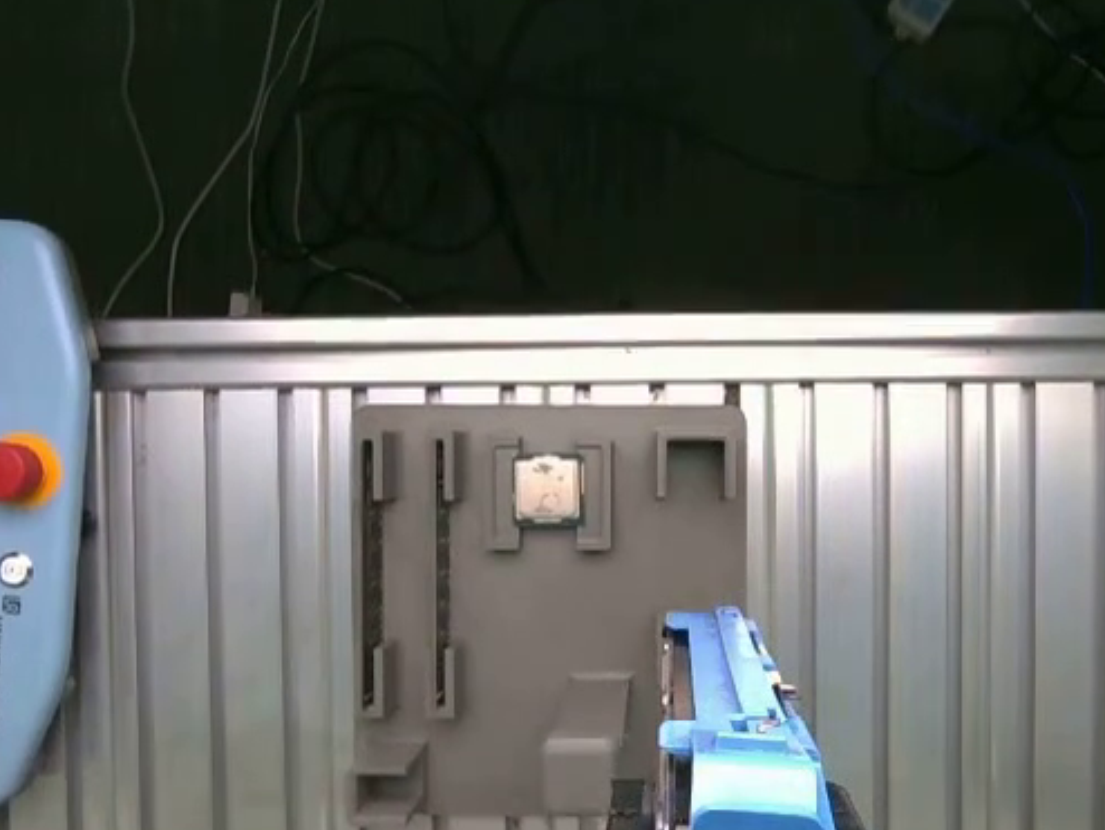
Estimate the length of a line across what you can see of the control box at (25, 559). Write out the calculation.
Actual size ≈ 27.9 cm
Endpoints: (25, 224), (25, 779)
Size in pixels = 779 − 224 = 555 px
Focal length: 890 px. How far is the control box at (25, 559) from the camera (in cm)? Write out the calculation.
Distance from the camera = focal length × actual size / size in pixels = 890 × 27.9 / 555 = 44.7 cm
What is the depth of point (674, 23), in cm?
127.9
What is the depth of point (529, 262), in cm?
128.7
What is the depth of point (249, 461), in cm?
46.9
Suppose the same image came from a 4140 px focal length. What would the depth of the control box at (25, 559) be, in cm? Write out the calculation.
Distance from the camera = focal length × actual size / size in pixels = 4140 × 27.9 / 555 = 208.1 cm
